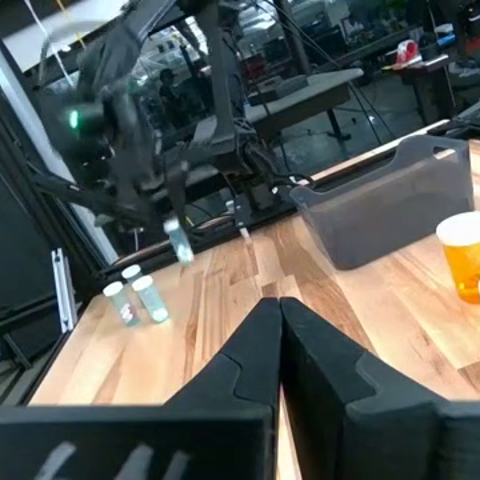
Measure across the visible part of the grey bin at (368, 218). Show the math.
Physical size ≈ 18.4 cm
Edges: (313, 233), (469, 165)
Apparent size = √((469 − 313)² + (233 − 165)²) = 170 px
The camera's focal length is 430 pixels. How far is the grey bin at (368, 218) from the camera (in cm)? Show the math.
Depth = focal length × physical size / apparent size = 430 × 18.4 / 170 = 46.5 cm
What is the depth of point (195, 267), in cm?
70.2
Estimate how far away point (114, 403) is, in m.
0.444
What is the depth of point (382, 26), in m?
3.335
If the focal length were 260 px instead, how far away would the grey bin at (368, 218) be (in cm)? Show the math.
Depth = focal length × physical size / apparent size = 260 × 18.4 / 170 = 28.1 cm
